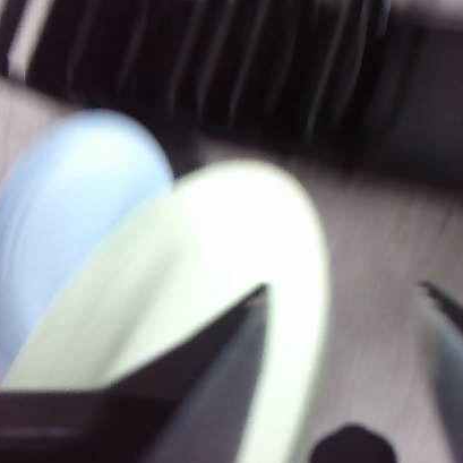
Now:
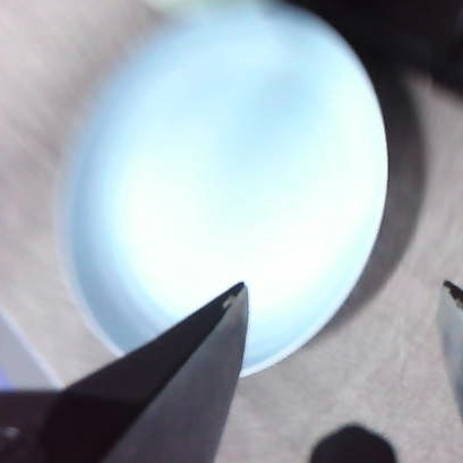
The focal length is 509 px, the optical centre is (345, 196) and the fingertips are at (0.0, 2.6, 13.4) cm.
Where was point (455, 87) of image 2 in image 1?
[227, 138]
